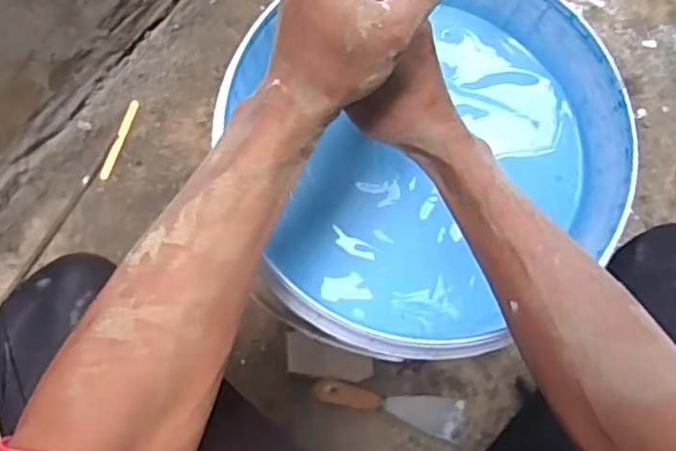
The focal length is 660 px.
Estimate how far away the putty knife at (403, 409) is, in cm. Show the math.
Edges: (312, 393), (465, 419)
True size across the line of sight ≈ 17.6 cm
Size in pixels = √((465 − 312)² + (419 − 393)²) = 155 px
Distance from the camera = focal length × true size ÷ size in pixels = 660 × 17.6 ÷ 155 = 74.9 cm
